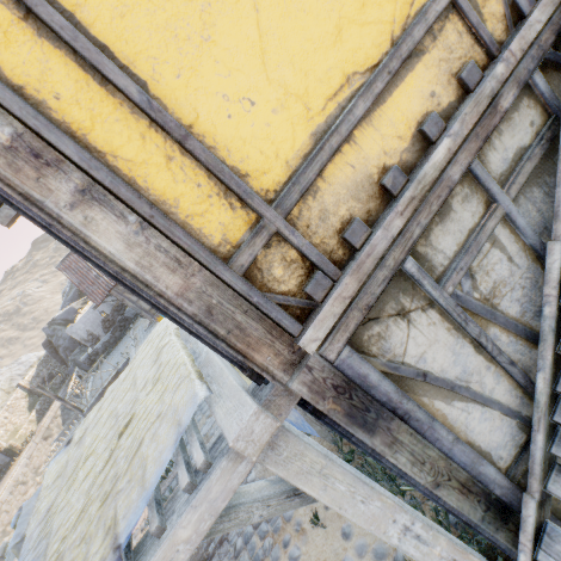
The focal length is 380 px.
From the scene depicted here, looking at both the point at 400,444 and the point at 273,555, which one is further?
the point at 273,555

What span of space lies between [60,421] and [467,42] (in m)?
35.5

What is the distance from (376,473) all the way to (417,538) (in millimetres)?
2152

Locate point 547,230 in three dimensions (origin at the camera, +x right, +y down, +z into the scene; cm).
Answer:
(187, -35, 282)

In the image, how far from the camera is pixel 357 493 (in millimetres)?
2578

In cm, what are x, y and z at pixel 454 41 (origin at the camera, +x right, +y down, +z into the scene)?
(105, -147, 239)

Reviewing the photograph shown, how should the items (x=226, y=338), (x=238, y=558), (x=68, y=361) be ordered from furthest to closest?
(x=68, y=361), (x=238, y=558), (x=226, y=338)

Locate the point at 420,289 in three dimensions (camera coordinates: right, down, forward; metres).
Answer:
(0.86, 0.05, 2.43)

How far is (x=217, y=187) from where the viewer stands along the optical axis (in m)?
1.91

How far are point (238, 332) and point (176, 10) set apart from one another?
5.23 feet

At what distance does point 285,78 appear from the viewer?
1990mm

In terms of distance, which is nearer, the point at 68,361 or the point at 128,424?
the point at 128,424

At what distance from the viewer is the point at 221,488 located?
7.16 feet

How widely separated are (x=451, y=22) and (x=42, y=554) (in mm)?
4756

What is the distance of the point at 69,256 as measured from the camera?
22.0 m

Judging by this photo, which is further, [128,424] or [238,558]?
[238,558]

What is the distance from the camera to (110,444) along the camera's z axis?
335 centimetres

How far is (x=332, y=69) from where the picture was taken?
2090 mm

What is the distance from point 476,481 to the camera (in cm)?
275

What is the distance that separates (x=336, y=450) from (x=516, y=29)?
511cm

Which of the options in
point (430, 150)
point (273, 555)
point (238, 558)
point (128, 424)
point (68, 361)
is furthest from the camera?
point (68, 361)

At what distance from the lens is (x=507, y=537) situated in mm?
2937

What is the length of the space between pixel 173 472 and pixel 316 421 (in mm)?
4986
